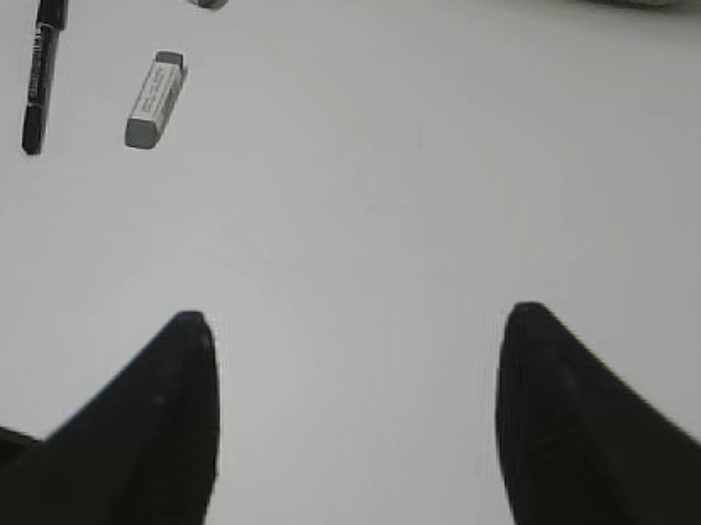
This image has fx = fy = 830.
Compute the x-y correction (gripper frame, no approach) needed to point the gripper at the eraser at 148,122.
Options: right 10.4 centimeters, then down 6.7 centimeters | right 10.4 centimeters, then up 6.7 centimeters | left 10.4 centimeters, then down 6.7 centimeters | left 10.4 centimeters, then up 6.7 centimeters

left 10.4 centimeters, then down 6.7 centimeters

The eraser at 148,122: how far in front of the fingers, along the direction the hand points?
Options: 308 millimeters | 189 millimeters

308 millimeters

